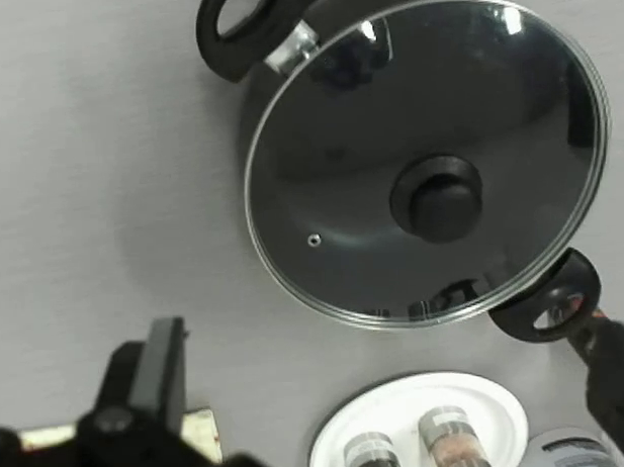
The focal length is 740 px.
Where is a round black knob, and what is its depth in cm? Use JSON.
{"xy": [439, 183], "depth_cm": 46.5}
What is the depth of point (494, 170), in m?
0.50
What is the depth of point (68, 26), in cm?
53.5
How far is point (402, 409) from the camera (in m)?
0.76
